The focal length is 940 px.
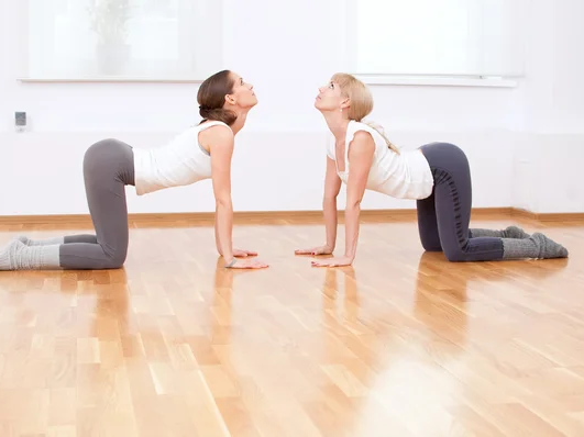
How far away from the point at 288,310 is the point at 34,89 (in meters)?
3.26

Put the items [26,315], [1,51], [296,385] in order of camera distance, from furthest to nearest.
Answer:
[1,51] > [26,315] > [296,385]

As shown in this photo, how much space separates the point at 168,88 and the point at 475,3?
2.17 meters

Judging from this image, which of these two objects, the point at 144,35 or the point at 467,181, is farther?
the point at 144,35

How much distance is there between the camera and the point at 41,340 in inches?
113

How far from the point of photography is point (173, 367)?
2581 mm

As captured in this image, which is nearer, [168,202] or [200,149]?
[200,149]

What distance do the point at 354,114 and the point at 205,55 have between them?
209 centimetres

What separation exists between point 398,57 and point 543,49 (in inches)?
37.8

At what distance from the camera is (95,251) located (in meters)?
4.11

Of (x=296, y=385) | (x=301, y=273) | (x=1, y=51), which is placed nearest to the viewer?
(x=296, y=385)

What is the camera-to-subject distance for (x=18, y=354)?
107 inches

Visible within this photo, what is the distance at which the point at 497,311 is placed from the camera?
3380mm

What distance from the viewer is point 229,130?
4095 mm

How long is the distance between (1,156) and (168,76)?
117 centimetres

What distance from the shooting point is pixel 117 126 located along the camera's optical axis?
19.9ft

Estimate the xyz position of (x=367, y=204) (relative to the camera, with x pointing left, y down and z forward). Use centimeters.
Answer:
(-52, -9, 644)

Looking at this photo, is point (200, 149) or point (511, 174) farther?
point (511, 174)

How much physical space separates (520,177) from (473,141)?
411 millimetres

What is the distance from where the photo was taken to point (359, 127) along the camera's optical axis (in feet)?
13.6

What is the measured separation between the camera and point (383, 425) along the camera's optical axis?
6.93ft

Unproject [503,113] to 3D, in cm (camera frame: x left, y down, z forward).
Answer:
(-150, -74, 668)

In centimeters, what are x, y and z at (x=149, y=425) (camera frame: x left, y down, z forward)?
(32, 46, 210)
